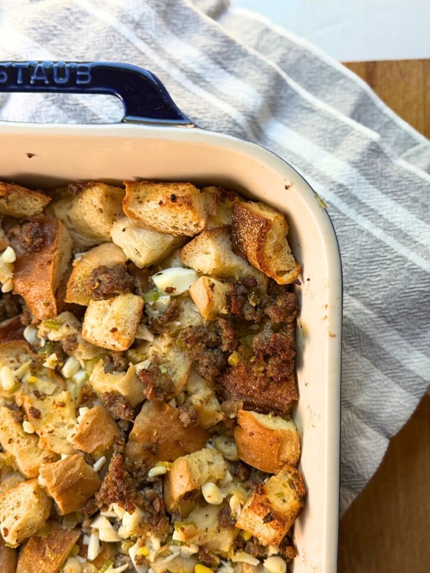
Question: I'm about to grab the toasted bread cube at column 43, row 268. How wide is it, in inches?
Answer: 1.0 in.

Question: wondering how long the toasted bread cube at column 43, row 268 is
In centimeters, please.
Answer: 4.9 cm.

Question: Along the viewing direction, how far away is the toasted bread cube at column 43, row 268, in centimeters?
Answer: 41.5 cm.

